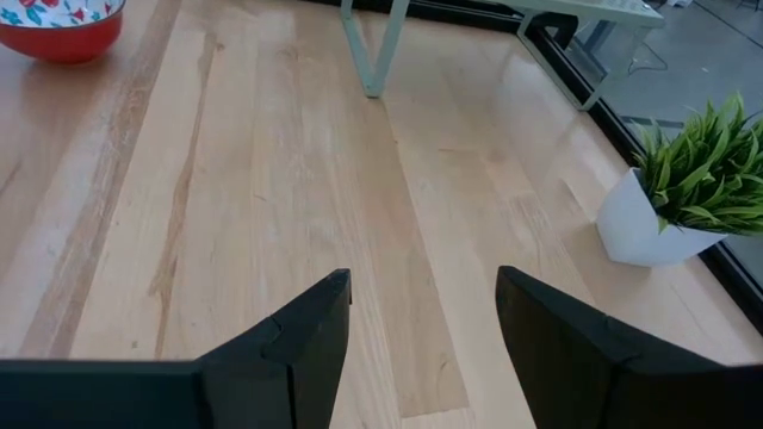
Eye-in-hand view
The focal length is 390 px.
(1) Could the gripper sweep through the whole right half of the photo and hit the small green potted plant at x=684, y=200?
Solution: yes
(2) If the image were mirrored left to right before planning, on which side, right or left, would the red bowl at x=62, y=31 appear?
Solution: right
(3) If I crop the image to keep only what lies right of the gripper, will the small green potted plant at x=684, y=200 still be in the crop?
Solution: yes
